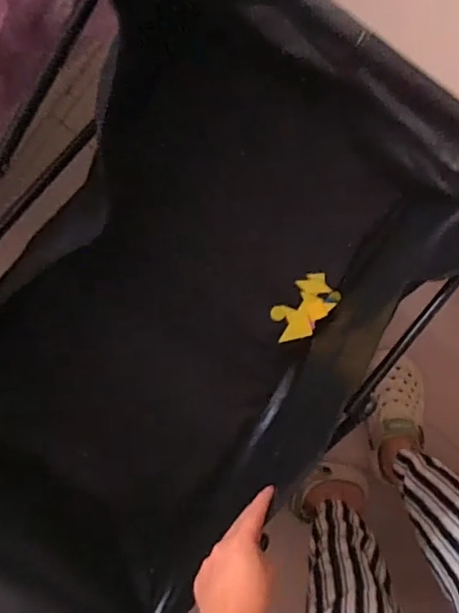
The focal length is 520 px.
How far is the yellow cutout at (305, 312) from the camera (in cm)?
73.9
